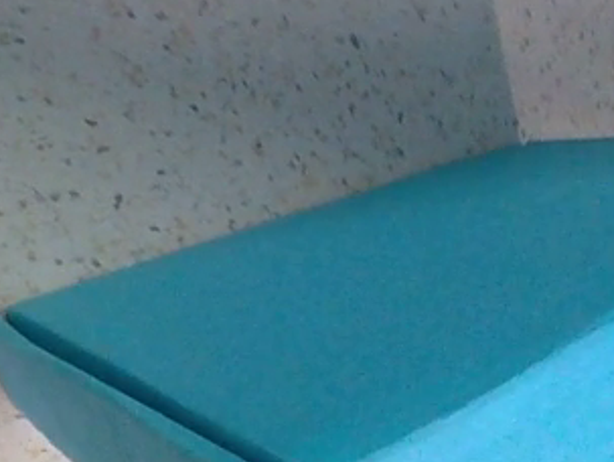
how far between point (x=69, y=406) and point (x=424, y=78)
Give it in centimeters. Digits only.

17.6

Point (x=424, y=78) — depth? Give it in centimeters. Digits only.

27.6

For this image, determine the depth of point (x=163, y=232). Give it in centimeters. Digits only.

22.0

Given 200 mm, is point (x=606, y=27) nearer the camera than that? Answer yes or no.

No

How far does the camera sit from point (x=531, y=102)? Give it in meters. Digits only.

0.305

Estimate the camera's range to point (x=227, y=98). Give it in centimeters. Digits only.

23.3

